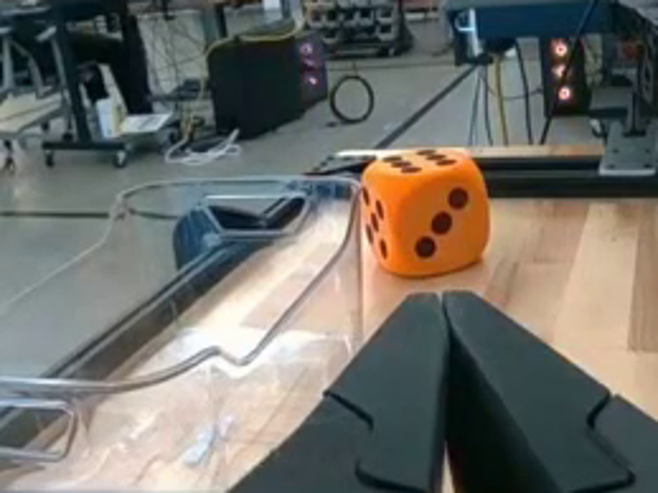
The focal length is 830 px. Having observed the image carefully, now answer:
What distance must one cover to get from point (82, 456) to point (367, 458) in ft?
1.420

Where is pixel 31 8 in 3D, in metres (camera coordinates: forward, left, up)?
(4.309, 1.562, 1.253)

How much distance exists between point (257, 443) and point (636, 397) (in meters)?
0.203

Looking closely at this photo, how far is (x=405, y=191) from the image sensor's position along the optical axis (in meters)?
0.595

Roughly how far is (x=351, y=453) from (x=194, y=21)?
18.233ft

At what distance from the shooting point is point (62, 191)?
14.037 ft

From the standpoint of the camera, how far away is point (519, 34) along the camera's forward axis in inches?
43.40

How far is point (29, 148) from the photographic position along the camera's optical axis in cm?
516.0

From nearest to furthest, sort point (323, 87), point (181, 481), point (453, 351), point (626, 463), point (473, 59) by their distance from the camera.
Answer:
1. point (626, 463)
2. point (453, 351)
3. point (181, 481)
4. point (473, 59)
5. point (323, 87)

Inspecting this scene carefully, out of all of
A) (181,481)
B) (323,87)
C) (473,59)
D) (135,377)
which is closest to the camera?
(181,481)

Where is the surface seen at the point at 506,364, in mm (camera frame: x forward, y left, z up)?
(82, -18, -12)

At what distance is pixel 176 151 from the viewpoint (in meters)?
4.726

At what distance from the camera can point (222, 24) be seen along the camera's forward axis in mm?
5255

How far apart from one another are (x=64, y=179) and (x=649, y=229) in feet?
13.803

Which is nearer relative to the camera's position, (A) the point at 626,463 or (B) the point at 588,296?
(A) the point at 626,463

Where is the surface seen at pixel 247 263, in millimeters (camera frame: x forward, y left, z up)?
(704, 68, -13)

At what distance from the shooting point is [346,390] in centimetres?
7.7

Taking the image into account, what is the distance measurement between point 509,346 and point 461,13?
1.102m

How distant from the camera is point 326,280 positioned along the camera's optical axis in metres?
0.639

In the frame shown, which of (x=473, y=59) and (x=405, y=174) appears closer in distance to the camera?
(x=405, y=174)

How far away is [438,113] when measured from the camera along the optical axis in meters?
4.552

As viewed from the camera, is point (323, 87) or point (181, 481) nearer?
point (181, 481)

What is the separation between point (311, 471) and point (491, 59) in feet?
3.758
